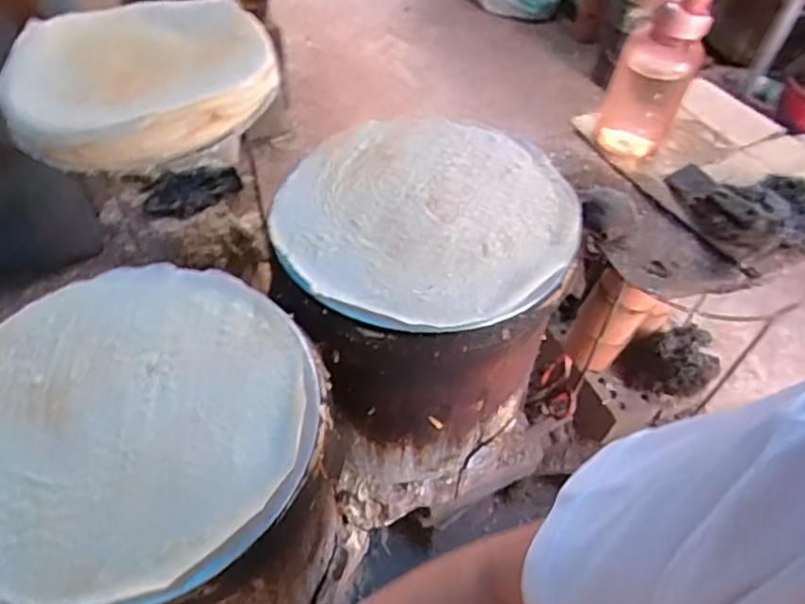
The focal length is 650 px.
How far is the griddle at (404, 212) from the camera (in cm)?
78.7
